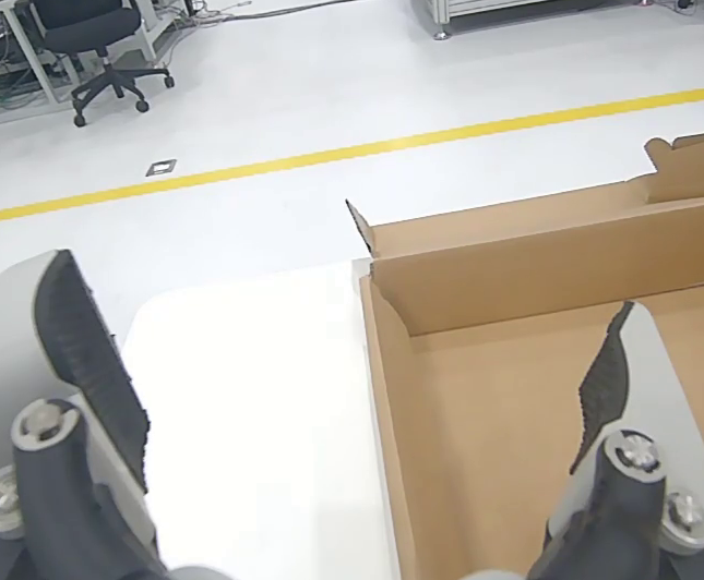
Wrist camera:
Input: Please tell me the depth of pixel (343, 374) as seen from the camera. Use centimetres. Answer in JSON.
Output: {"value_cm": 40.3}
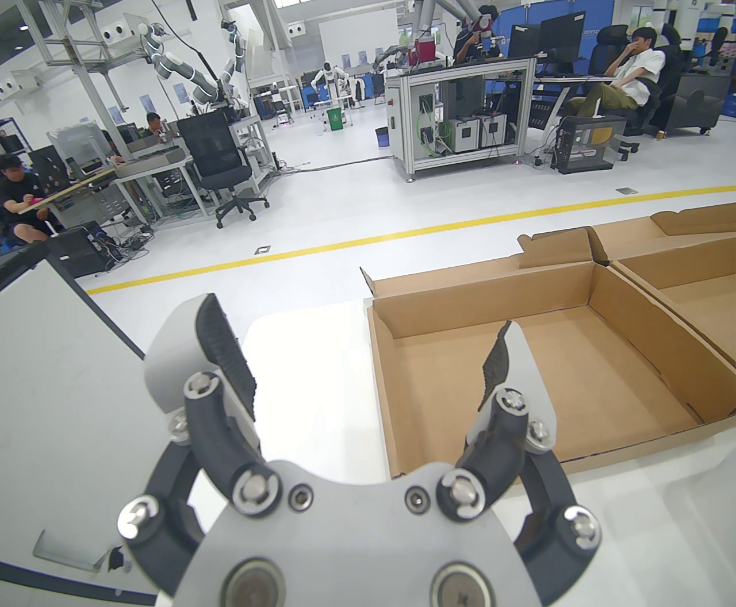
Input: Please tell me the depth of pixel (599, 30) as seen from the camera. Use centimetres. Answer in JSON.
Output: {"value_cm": 274.3}
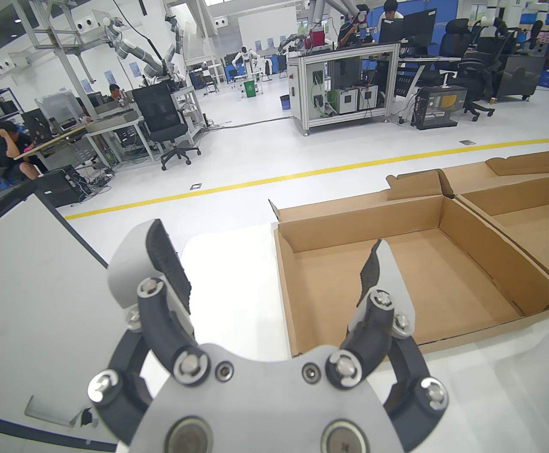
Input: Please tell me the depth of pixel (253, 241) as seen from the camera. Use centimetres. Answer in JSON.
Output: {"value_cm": 45.9}
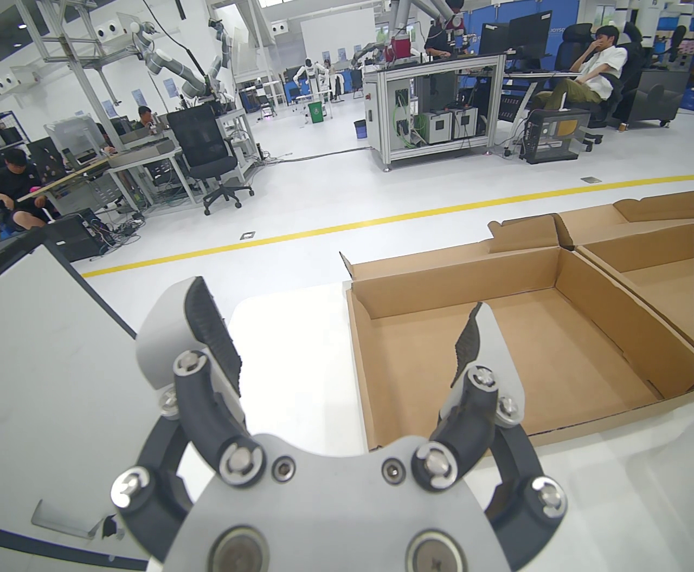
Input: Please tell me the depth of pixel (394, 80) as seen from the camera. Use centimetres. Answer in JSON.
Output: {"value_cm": 245.6}
